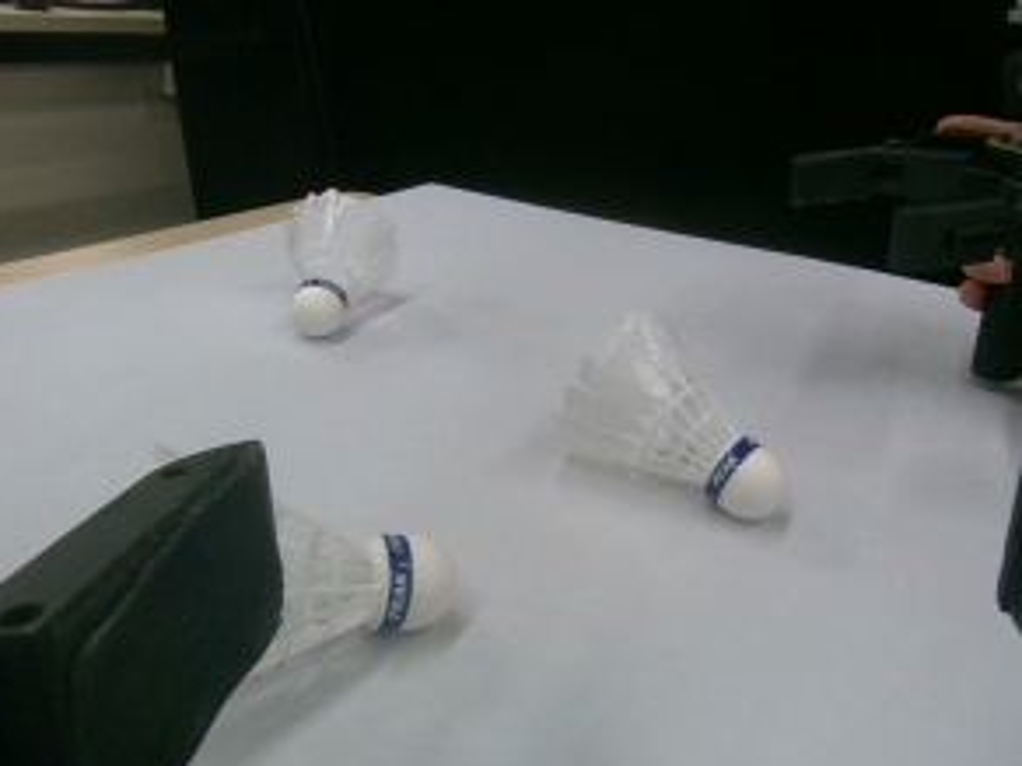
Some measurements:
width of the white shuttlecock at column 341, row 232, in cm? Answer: Around 5.1 cm across.
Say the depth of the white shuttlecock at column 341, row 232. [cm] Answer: Estimated at 39.6 cm.
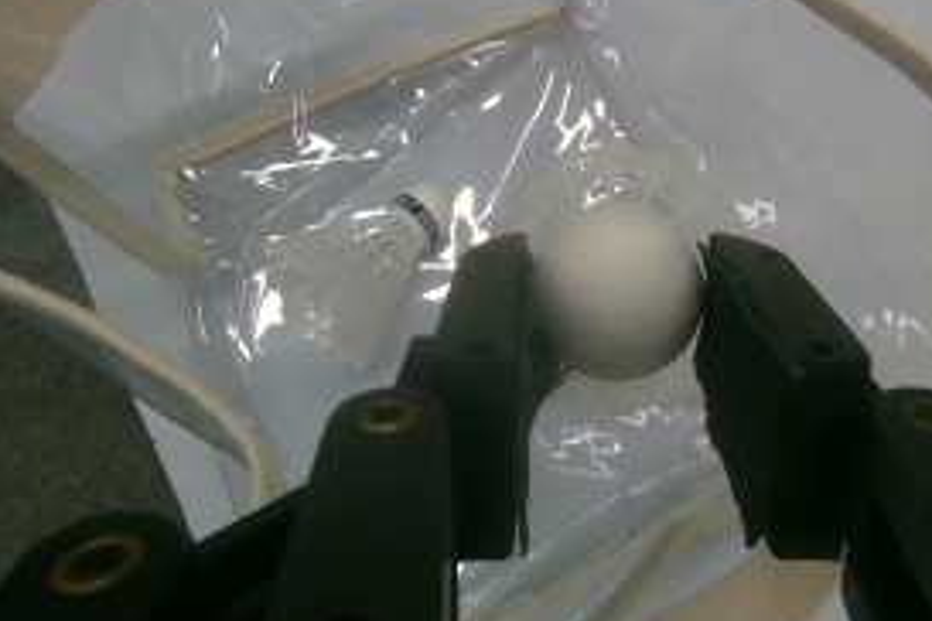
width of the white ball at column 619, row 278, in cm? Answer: Around 2.3 cm across.
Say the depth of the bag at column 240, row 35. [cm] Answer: Estimated at 33.9 cm.
